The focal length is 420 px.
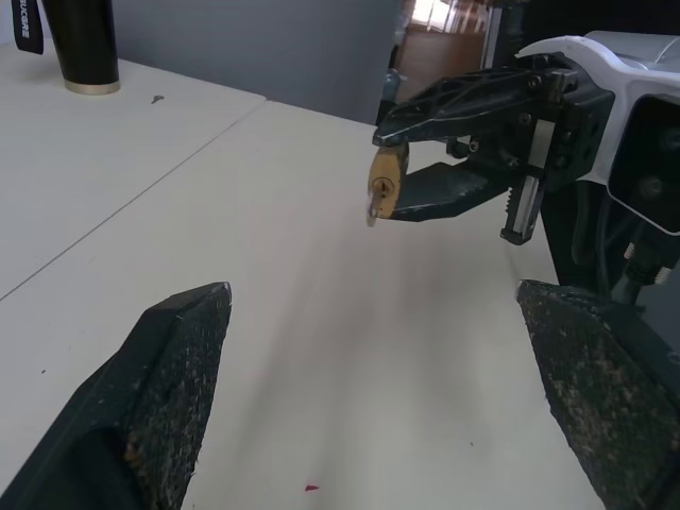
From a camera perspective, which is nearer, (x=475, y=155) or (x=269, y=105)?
(x=475, y=155)

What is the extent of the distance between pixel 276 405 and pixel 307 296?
3.62 inches

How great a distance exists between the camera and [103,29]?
21.51 inches

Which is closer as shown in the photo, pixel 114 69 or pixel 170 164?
pixel 170 164

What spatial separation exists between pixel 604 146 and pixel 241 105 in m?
0.543

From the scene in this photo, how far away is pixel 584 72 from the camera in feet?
0.536

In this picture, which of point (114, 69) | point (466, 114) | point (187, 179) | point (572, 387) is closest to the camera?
point (572, 387)

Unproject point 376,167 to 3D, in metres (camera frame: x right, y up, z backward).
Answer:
(0.011, 0.029, -0.135)

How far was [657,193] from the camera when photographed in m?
0.150

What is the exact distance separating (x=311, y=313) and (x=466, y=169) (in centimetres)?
16.1

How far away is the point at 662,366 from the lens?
62 mm

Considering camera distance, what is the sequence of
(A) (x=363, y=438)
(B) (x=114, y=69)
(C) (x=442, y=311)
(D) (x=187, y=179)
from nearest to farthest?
1. (A) (x=363, y=438)
2. (C) (x=442, y=311)
3. (D) (x=187, y=179)
4. (B) (x=114, y=69)

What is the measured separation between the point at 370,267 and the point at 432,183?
0.187 m

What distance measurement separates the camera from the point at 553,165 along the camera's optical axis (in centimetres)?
16.0

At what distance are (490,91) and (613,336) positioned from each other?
0.106 m

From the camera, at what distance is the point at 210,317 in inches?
3.52

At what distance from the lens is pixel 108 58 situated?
22.43 inches

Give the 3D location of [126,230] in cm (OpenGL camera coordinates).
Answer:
(-17.6, 2.2, -34.3)

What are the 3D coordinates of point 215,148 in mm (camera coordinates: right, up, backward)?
(-147, 127, -487)

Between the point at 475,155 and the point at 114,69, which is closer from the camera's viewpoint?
the point at 475,155

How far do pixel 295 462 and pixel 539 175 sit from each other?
18.0cm

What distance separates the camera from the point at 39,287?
28.1 cm

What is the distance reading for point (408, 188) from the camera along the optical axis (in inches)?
6.34
